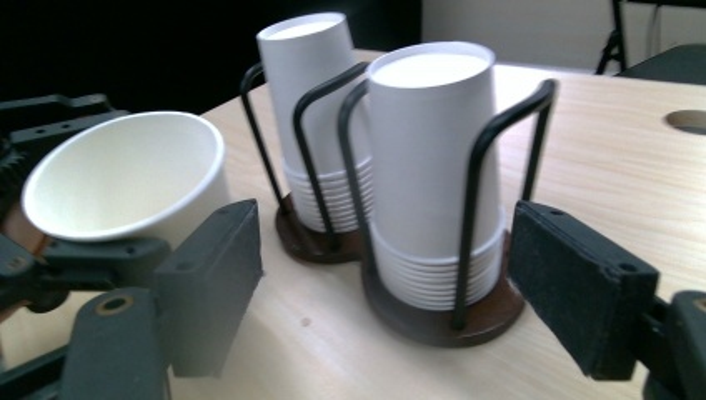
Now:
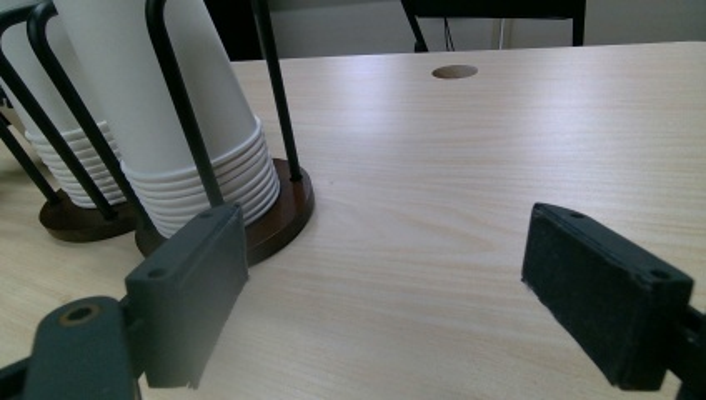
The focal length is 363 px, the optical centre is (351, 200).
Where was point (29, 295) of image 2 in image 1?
[277, 307]
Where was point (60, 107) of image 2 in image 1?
[321, 156]
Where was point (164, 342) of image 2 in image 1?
on the gripper
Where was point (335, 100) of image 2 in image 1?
hidden
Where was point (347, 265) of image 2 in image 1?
[573, 382]
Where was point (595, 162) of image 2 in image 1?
out of view
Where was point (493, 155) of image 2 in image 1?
out of view
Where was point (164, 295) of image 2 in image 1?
on the gripper
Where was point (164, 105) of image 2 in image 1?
[443, 210]
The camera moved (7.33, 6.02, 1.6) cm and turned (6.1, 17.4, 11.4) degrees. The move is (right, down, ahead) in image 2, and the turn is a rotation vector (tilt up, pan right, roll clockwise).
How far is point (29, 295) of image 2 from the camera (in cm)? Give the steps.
Same point in image 1: (277, 307)
Lens distortion: small
Corrected for the turn = (277, 307) rotated by (-6.1, -17.4, -11.4) degrees = (177, 392)
Disparity in x = 177 - 29 = 148 px
Pixels from centre = 177 - 351 = -174 px
Depth = (focal length · move right - pixels from centre · move ahead) / disparity = (363 · 7.33 - (-174) · 1.6) / 148 = (2660.79 - (-278.4)) / 148 = 2939.19 / 148 = 19.9 cm
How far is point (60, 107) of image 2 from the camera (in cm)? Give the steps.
Same point in image 1: (321, 156)
Lens distortion: small
Corrected for the turn = (321, 156) rotated by (-6.1, -17.4, -11.4) degrees = (200, 212)
Disparity in x = 200 - 60 = 140 px
Pixels from centre = 200 - 351 = -151 px
Depth = (focal length · move right - pixels from centre · move ahead) / disparity = (363 · 7.33 - (-151) · 1.6) / 140 = (2660.79 - (-241.6)) / 140 = 2902.39 / 140 = 20.7 cm
